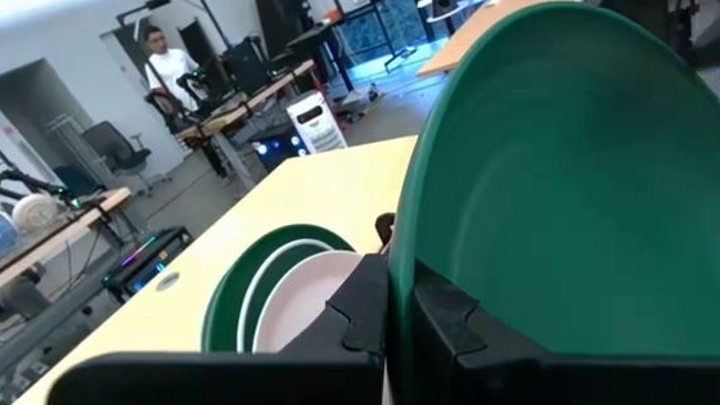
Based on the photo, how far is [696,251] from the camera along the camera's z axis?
165 mm

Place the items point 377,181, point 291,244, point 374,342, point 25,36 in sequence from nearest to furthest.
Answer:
point 374,342, point 291,244, point 377,181, point 25,36

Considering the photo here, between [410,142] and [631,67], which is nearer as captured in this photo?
[631,67]

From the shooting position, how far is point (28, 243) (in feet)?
6.375

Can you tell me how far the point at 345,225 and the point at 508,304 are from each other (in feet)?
2.685

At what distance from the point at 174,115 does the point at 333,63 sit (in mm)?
1962

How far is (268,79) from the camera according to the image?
359.3 centimetres

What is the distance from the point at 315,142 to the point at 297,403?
187.4 cm

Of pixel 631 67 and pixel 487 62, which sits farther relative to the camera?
pixel 631 67

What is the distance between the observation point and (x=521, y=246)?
0.475 feet

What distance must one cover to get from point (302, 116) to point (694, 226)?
68.15 inches

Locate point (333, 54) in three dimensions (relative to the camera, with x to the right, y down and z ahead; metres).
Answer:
(-0.300, -1.674, 4.701)

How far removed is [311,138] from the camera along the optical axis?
73.39 inches

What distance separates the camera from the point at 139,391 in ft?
0.113

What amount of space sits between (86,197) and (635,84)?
109.31 inches

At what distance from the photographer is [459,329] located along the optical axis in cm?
6.6

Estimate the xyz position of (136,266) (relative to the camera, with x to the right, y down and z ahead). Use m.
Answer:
(-1.161, 0.334, 2.129)

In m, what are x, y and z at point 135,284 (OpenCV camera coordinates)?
(-1.163, 0.426, 2.118)

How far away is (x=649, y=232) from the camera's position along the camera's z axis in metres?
0.164

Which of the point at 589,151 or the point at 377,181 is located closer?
the point at 589,151

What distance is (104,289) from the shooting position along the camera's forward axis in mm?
2191

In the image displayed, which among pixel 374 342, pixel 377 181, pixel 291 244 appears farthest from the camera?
pixel 377 181

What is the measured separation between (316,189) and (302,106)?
69.8 centimetres
